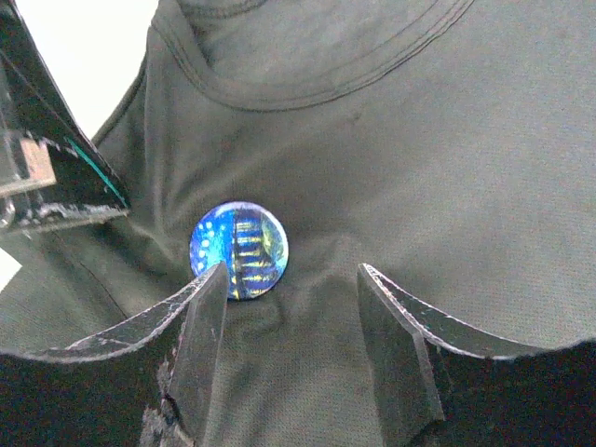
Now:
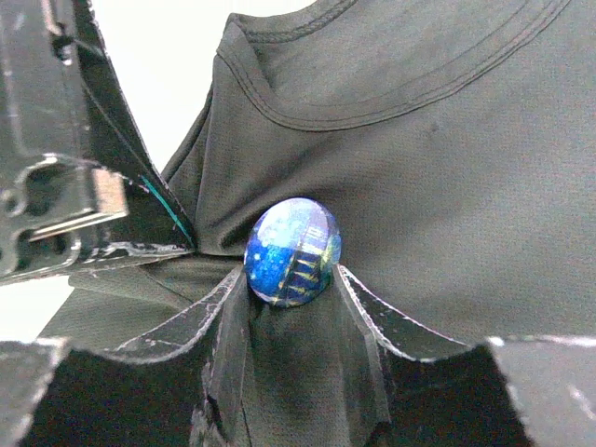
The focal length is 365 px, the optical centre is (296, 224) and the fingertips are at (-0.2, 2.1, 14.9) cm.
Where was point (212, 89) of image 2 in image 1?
[146, 60]
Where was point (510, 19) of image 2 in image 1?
[426, 12]
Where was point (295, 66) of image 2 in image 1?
[232, 43]
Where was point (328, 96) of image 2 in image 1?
[262, 75]
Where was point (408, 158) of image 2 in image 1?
[335, 142]
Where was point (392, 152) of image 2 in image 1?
[320, 137]
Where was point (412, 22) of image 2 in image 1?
[341, 7]
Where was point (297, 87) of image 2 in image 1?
[233, 64]
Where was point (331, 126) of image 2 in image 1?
[265, 106]
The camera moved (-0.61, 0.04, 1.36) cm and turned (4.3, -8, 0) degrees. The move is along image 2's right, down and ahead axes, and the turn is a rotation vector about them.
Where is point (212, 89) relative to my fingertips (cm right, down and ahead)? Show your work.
Same point in image 1: (146, 60)
Lens distortion: small, but the point shifts too little to triangulate reliably
Depth ~ 17.5 cm
Right of the camera = (x - centre x) * depth / focal length = (212 - 296) * 17.5 / 365 = -4.0 cm
Down from the camera = (y - centre y) * depth / focal length = (89 - 224) * 17.5 / 365 = -6.5 cm
Offset = (right, down, depth) - fingertips = (-4.0, -6.5, 17.5) - (-0.2, 2.1, 14.9) = (-3.8, -8.6, 2.6) cm
Between the fingers? no
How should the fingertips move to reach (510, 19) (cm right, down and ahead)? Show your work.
Same point in image 1: (426, 12)
Lens distortion: small
With the camera's turn undone = (426, 12) rotated by (-4.3, 8, 0) degrees = (480, 36)
Shift in x = 480 - 510 = -30 px
Pixels from centre = 480 - 296 = 184 px
Depth = (focal length * move right - pixels from centre * move ahead) / shift = (365 * (-0.61) - 184 * 1.36) / (-30) = (-222.65 - 250.24) / (-30) = -472.89 / (-30) = 15.8 cm
Right of the camera ~ 9.4 cm
Down from the camera ~ -9.0 cm
Offset = (right, down, depth) - fingertips = (9.4, -9.0, 15.8) - (-0.2, 2.1, 14.9) = (9.6, -11.1, 0.9) cm
Between the fingers? no
